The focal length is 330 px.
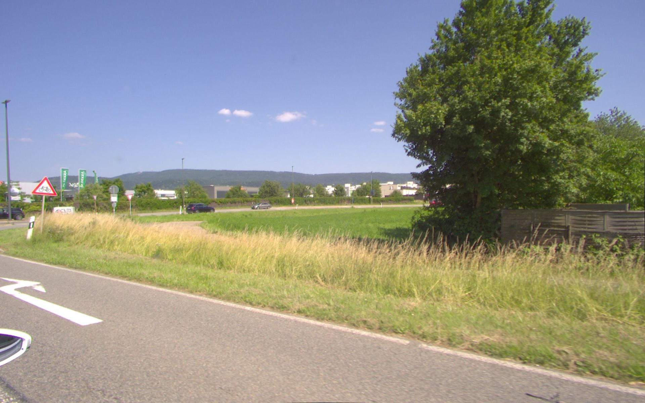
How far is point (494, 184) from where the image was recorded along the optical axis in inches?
434

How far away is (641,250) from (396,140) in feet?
27.2

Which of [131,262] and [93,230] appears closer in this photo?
[131,262]

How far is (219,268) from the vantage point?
28.8 feet

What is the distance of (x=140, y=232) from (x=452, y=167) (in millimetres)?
12482

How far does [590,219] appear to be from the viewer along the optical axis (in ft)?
35.5

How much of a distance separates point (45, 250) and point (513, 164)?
16.4 metres

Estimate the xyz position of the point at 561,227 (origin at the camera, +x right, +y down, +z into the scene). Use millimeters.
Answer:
(8131, 661, 11263)

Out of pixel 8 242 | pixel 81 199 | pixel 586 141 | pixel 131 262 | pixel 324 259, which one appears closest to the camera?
pixel 324 259

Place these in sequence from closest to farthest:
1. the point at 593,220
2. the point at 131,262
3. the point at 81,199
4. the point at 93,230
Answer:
the point at 131,262, the point at 593,220, the point at 93,230, the point at 81,199

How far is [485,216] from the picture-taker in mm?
12288

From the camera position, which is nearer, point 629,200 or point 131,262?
point 131,262

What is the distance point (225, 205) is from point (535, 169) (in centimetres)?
7071

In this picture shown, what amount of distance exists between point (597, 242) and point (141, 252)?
14.8 meters

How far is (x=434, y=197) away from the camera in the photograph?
41.4 feet

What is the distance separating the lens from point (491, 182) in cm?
1082

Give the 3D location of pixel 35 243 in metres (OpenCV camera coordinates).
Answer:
(-10.77, 1.30, 12.36)

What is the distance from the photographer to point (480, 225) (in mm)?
12348

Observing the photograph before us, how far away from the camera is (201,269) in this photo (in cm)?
828

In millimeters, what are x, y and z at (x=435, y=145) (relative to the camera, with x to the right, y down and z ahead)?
(3849, -2037, 11238)

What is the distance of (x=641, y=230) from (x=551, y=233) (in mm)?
2308

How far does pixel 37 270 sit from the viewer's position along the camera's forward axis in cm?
798

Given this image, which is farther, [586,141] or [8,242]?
[8,242]
